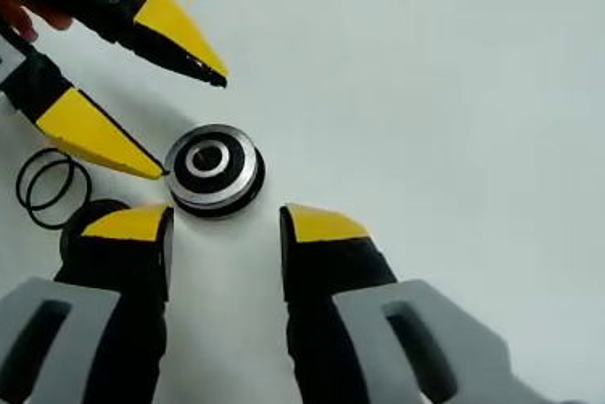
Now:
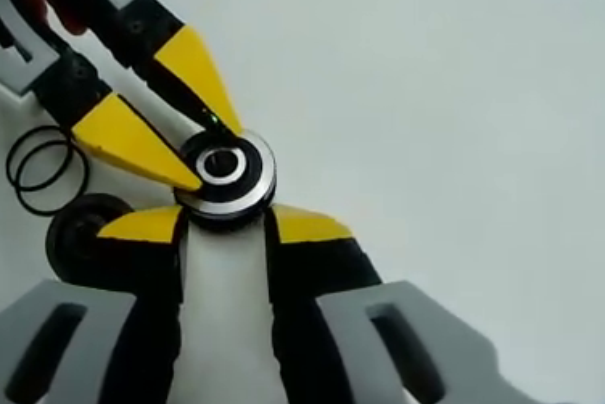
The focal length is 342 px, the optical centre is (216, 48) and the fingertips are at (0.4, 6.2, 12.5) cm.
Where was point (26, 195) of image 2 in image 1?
[38, 213]
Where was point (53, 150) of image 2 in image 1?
[57, 169]
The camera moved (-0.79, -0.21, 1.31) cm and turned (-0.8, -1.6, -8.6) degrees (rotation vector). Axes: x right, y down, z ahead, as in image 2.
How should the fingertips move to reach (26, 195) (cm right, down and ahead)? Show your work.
Match in image 1: (38, 213)
Lens distortion: significant, but it mostly cancels in the depth
Corrected for the turn = (38, 213) rotated by (0.8, 1.6, 8.6) degrees = (29, 178)
Parallax in y = 178 - 195 = -17 px
Pixels from centre = 178 - 48 = 130 px
Depth = (focal length * move down - pixels from centre * move ahead) / parallax = (342 * (-0.21) - 130 * 1.31) / (-17) = (-71.82 - 170.3) / (-17) = -242.12 / (-17) = 14.2 cm
Right of the camera ≈ -9.6 cm
Down from the camera ≈ 7.5 cm
From the fingertips = (right, down, depth) - fingertips = (-9.6, 7.5, 14.2) - (0.4, 6.2, 12.5) = (-10.0, 1.3, 1.7) cm
Between the fingers? no
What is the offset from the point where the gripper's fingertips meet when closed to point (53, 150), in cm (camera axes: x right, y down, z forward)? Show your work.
Match in image 1: (57, 169)
Lens distortion: significant, but it mostly cancels in the depth
Corrected for the turn = (57, 169) rotated by (0.8, 1.6, 8.6) degrees = (54, 138)
Parallax in y = 138 - 150 = -12 px
Pixels from centre = 138 - 48 = 90 px
Depth = (focal length * move down - pixels from centre * move ahead) / parallax = (342 * (-0.21) - 90 * 1.31) / (-12) = (-71.82 - 117.9) / (-12) = -189.72 / (-12) = 15.8 cm
Right of the camera ≈ -8.5 cm
Down from the camera ≈ 5.3 cm
From the fingertips = (right, down, depth) - fingertips = (-8.5, 5.3, 15.8) - (0.4, 6.2, 12.5) = (-8.9, -0.9, 3.3) cm
Between the fingers? no
